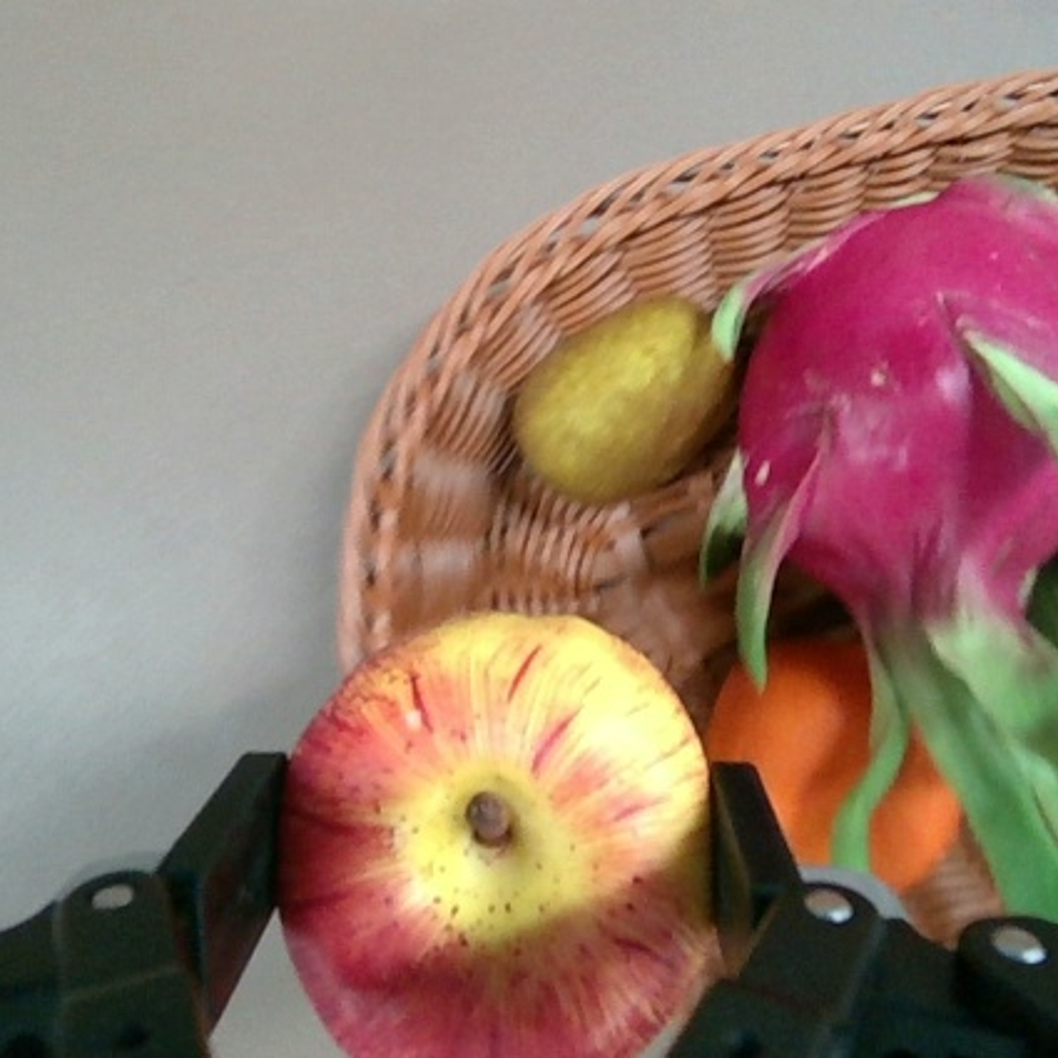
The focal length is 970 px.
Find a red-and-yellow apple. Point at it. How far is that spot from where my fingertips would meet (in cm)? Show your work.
Where the fingertips would meet: pixel (497, 836), depth ≈ 16.4 cm
Red-and-yellow apple: pixel (496, 815), depth ≈ 13.4 cm
Forward = object depth − fingertip depth = 13.4 − 16.4 = -3.0 cm
Right of the fingertips ≈ 0.2 cm
Down from the fingertips ≈ -1.4 cm
Total distance = √(forward² + right² + down²) = √((-3.0)² + 0.2² + (-1.4)²) = 3.3 cm
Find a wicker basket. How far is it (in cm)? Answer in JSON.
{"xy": [454, 533], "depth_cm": 28.6}
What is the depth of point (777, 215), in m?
0.281
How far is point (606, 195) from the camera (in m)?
0.263
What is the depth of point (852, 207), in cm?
28.3
